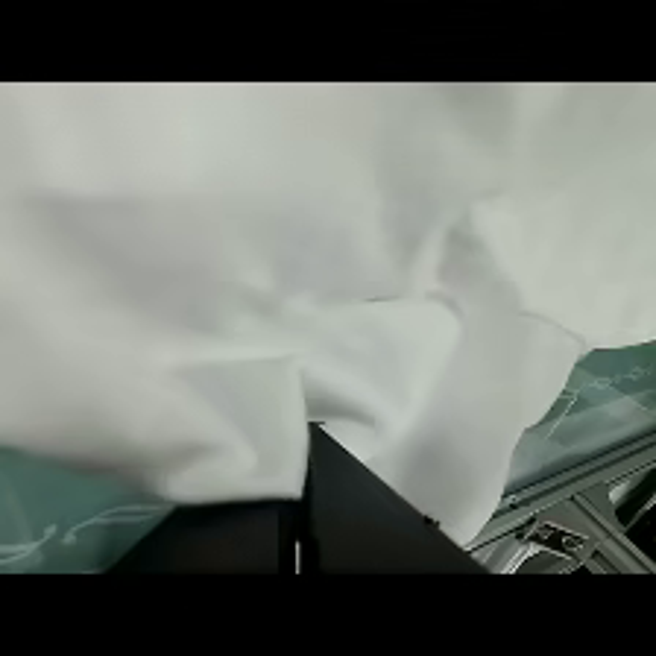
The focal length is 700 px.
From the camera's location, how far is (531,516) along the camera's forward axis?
36.1 centimetres

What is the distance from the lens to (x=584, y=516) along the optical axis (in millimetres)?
374

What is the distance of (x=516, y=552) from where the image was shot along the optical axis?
1.204ft

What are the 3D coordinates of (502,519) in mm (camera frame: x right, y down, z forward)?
(97, 89, 346)

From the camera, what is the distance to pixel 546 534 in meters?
0.366

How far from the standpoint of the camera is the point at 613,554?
14.82 inches

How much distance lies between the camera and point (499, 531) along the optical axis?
347 millimetres

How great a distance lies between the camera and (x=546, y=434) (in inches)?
13.29

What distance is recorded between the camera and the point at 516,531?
1.183 feet

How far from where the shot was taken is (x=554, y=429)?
1.121 feet

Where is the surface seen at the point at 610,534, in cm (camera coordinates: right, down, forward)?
(16.4, 10.5, 37.9)
